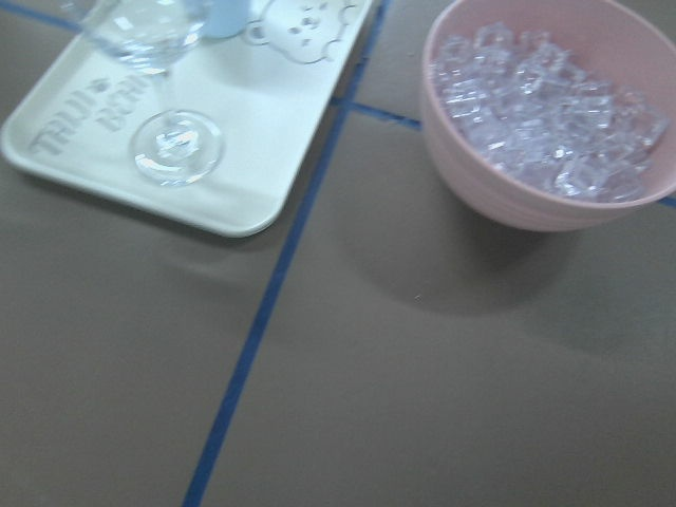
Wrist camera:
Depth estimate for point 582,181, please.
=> 349 millimetres
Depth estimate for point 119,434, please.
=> 298 millimetres
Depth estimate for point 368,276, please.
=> 362 millimetres
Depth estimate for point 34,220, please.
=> 353 millimetres
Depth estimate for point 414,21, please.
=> 483 millimetres
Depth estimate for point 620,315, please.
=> 370 millimetres
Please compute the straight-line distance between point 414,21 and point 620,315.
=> 328 millimetres
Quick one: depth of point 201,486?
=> 291 millimetres
